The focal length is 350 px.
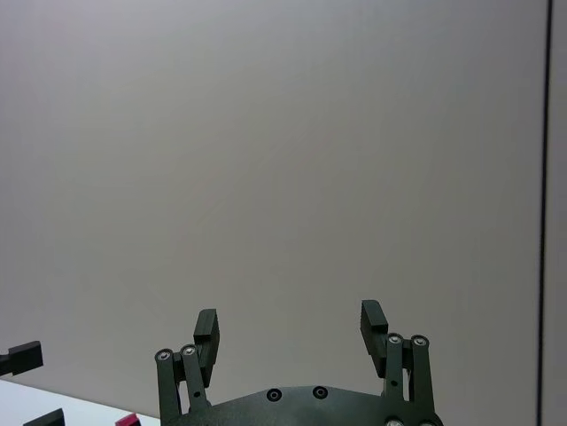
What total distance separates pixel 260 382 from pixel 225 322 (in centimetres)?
8.2

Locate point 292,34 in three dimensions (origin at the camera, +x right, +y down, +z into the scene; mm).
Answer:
(13, -196, 381)

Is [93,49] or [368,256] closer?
[368,256]

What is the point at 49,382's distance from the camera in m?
0.525

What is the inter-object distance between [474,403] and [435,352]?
2.34 inches

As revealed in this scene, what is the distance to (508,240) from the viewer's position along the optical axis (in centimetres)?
32.4

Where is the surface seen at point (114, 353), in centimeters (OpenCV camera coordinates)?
(-23.2, 19.5, 48.3)

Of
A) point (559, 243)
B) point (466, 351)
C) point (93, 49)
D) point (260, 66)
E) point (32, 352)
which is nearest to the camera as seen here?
point (32, 352)

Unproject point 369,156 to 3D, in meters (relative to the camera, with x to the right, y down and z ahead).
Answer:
(0.092, -0.059, 0.360)

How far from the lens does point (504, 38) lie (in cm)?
31.5

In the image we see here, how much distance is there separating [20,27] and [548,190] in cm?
69.3

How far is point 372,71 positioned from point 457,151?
11.6cm

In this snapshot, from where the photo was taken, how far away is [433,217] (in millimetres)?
344

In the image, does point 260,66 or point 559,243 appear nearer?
point 559,243

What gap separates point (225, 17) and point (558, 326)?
0.469 meters

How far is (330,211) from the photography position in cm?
37.7

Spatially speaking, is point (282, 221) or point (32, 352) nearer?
point (32, 352)

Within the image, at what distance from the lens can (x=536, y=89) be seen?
1.014ft

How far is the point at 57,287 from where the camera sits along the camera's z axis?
1.670 feet

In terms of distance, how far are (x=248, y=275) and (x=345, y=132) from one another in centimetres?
19.6

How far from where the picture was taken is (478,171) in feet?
1.078

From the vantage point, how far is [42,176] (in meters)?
0.505

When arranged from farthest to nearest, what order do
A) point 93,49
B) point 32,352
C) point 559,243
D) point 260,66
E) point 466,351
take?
point 93,49 > point 260,66 > point 466,351 > point 559,243 > point 32,352
